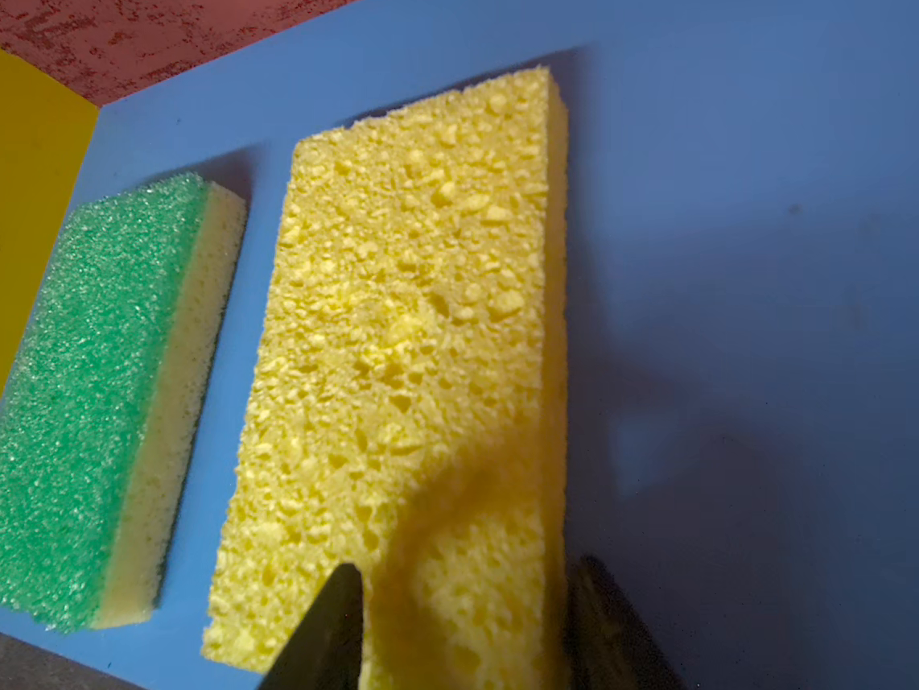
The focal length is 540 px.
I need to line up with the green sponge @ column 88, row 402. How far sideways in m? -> left by 0.103 metres
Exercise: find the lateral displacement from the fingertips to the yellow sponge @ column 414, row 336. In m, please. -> left by 0.008 metres
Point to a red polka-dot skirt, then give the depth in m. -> not visible
